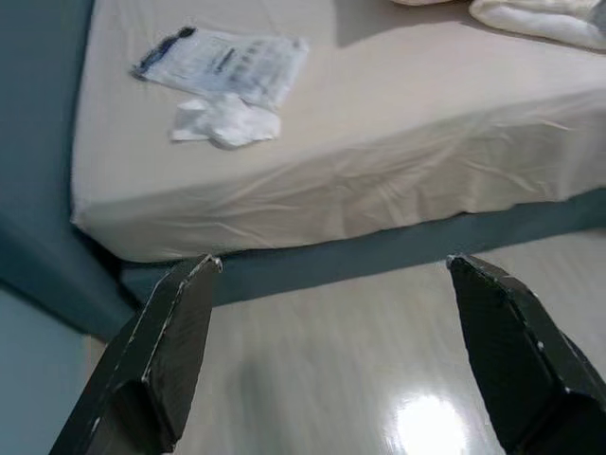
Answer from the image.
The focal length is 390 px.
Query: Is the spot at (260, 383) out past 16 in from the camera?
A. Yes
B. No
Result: A
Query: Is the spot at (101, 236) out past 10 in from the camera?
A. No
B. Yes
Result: B
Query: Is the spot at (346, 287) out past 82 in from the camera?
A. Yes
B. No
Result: B
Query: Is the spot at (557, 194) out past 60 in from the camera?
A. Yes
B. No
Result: B
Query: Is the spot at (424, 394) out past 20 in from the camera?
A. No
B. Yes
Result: B
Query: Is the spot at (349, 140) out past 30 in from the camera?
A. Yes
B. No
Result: B
